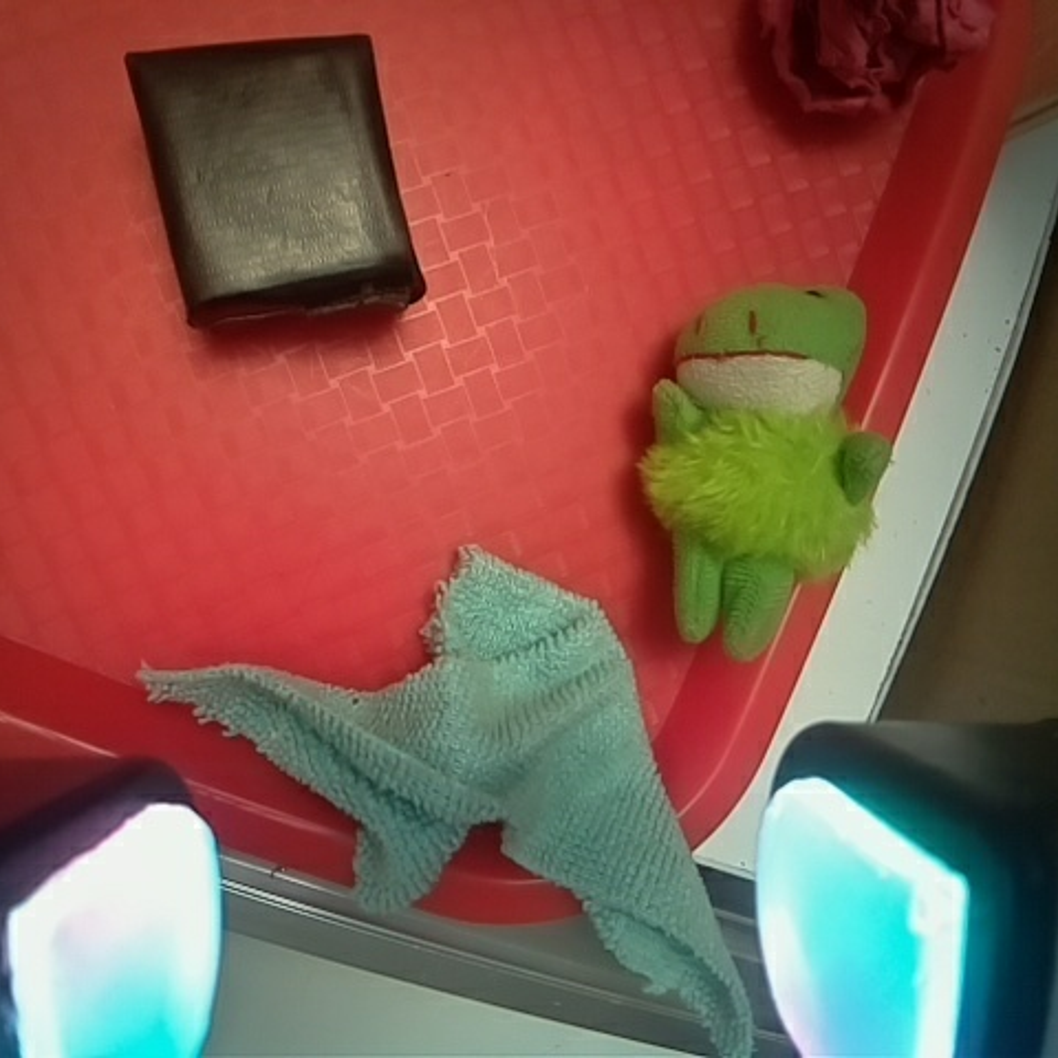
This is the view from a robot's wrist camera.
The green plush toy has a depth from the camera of 148 mm.
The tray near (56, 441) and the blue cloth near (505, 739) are 112 mm apart.
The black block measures 42 mm across.
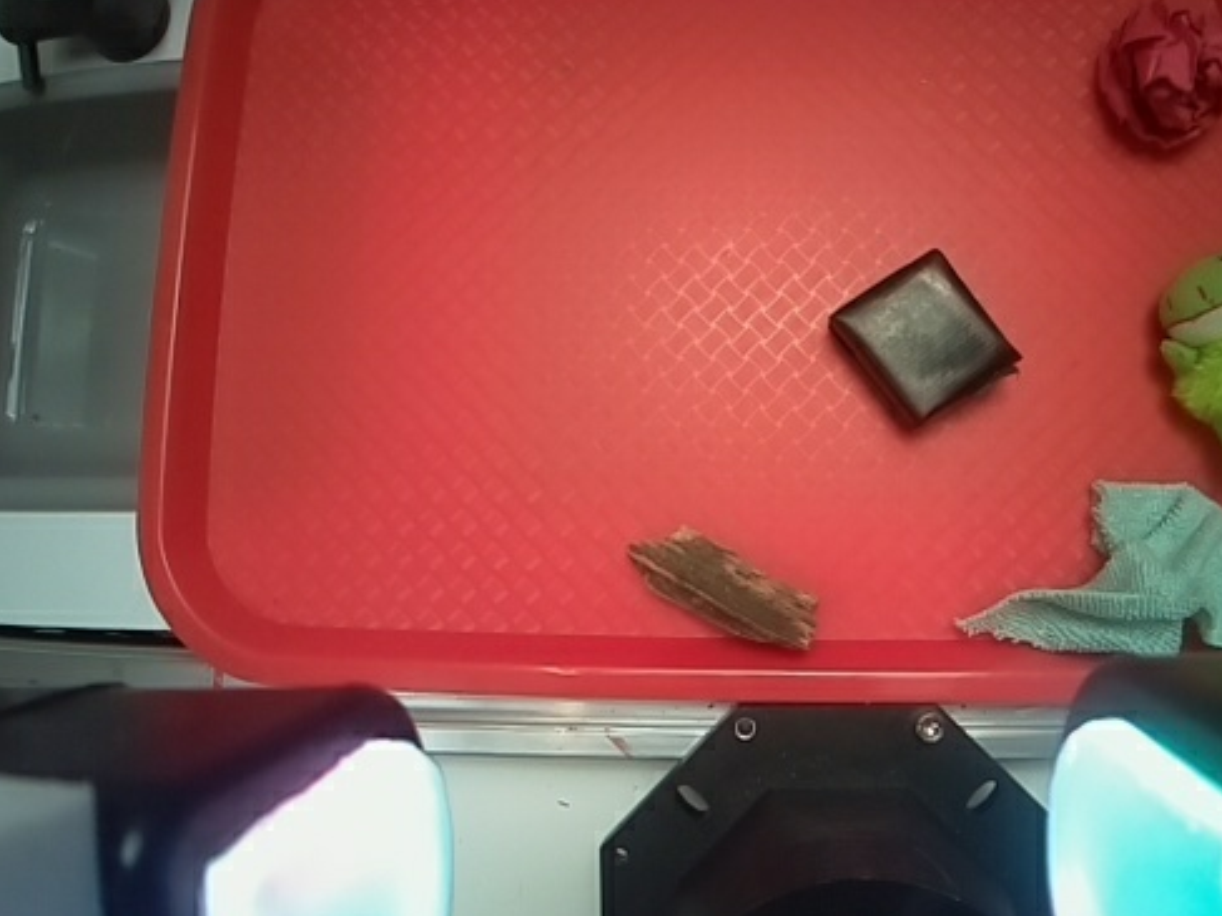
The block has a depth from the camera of 277 mm.
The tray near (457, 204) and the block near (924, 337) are 181 mm apart.
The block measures 45 mm across.
